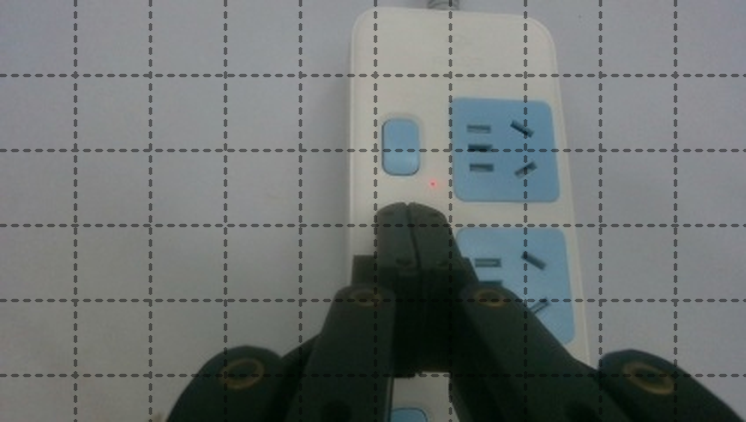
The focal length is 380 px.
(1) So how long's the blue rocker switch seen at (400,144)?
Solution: 18 mm.
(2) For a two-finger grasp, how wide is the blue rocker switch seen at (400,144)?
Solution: 12 mm.
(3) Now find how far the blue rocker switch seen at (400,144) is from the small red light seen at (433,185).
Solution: 16 mm.
